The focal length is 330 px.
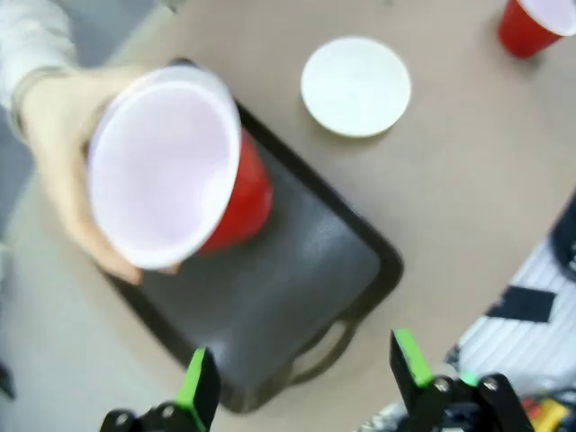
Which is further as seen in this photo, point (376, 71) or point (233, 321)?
point (233, 321)

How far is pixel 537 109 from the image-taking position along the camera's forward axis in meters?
0.32

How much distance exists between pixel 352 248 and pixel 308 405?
20.6 cm

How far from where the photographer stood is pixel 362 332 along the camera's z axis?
357mm

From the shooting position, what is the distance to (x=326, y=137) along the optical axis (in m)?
0.36

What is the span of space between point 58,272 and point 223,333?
0.29 metres

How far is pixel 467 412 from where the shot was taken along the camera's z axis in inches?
3.06

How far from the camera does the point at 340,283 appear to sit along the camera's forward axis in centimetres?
35.8

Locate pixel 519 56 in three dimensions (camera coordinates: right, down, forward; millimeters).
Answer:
(311, -221, 317)

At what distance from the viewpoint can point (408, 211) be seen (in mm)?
349

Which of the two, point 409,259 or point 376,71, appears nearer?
point 376,71

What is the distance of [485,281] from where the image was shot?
334 millimetres

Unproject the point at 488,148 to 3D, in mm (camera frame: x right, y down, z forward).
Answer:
(240, -87, 333)

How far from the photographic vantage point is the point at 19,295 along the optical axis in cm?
44.5

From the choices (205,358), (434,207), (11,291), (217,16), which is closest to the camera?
(205,358)

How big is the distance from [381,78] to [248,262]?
0.25 metres

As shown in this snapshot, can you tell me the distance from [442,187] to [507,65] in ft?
0.66

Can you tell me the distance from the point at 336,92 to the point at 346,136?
0.06 meters

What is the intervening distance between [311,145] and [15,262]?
554 mm

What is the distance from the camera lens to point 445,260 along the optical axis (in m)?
0.34

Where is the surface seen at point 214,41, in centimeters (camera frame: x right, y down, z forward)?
(-9.6, -23.7, 38.0)

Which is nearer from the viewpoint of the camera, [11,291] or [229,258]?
[229,258]

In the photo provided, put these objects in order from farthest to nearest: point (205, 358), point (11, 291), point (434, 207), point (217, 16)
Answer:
1. point (11, 291)
2. point (217, 16)
3. point (434, 207)
4. point (205, 358)
